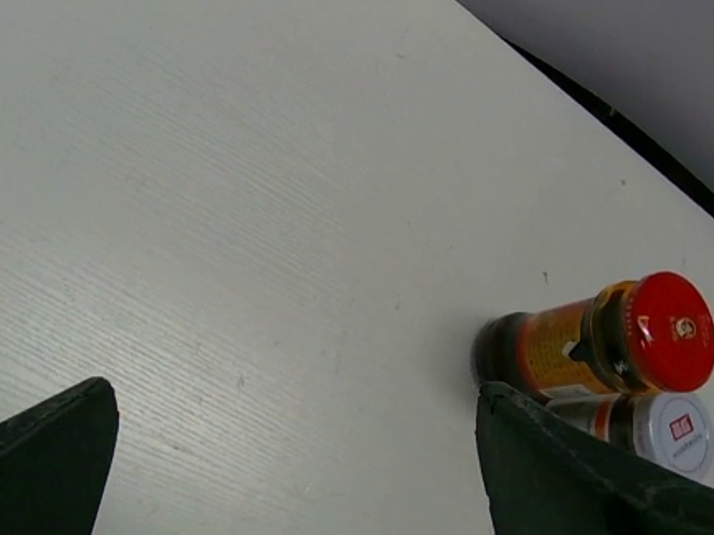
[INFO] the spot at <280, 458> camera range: 36.5 cm
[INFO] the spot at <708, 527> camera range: 6.7 cm
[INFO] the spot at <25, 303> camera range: 32.1 cm
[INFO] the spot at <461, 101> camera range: 51.1 cm
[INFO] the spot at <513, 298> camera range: 48.5 cm
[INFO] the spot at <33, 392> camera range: 31.1 cm
